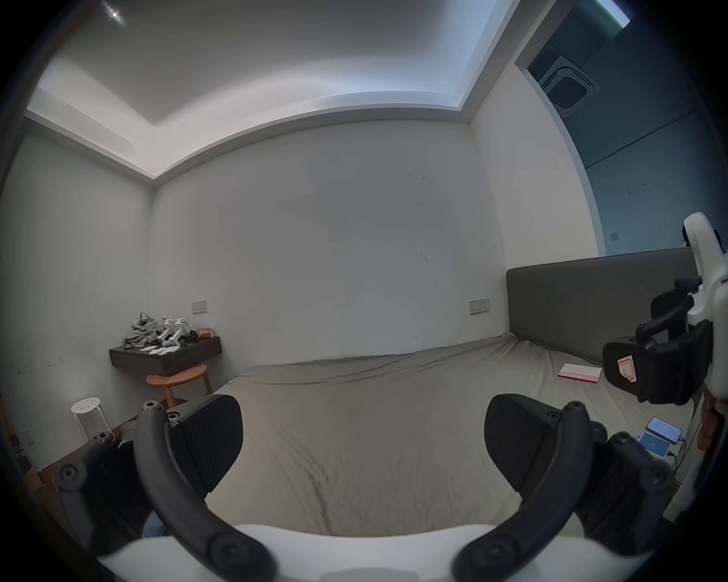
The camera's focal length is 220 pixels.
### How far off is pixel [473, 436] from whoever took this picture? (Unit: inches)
20.3in

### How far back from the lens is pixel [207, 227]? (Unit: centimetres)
143.5cm

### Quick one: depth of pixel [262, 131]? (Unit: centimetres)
131.7cm

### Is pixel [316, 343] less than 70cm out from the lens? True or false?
false

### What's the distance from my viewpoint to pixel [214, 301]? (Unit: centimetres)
144.7cm

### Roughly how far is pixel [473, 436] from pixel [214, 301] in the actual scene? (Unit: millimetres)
1831mm

